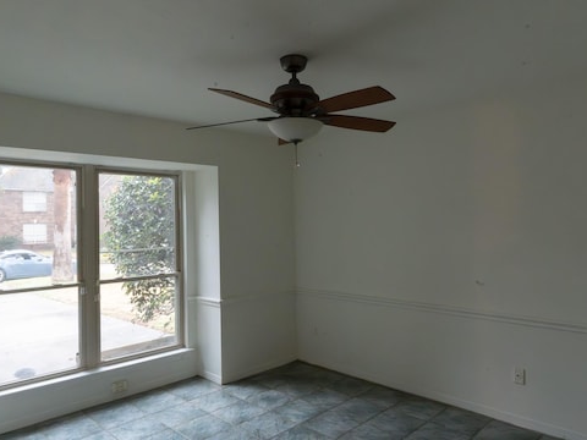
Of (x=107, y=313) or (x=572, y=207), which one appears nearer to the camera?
(x=572, y=207)

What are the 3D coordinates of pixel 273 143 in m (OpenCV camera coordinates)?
(-0.23, -0.87, 4.77)

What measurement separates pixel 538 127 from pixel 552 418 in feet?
7.07

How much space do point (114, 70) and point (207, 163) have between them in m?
1.62

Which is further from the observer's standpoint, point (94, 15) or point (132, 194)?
point (132, 194)

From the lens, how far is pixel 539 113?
311 centimetres

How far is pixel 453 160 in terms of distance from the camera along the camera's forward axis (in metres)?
3.58

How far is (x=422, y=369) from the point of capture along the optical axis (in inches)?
149

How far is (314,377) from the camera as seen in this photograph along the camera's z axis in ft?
14.2

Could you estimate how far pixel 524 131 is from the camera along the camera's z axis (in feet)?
10.5

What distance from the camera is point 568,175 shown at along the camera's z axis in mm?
2998

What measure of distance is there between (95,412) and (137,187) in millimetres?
2080

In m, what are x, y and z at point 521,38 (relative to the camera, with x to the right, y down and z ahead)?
(1.26, -1.00, 2.29)

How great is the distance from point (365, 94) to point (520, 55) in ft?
3.81

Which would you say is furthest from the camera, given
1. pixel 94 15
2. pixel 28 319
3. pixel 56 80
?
pixel 28 319

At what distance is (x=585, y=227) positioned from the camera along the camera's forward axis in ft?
9.61

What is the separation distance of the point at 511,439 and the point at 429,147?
2379 mm

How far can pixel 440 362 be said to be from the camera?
367 cm

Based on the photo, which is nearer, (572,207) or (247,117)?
(572,207)

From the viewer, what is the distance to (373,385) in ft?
13.3

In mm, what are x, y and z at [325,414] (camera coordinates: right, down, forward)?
(270, 1621, 3475)

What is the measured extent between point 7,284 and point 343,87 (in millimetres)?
3126

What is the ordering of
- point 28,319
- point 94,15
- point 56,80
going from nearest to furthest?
point 94,15 < point 56,80 < point 28,319
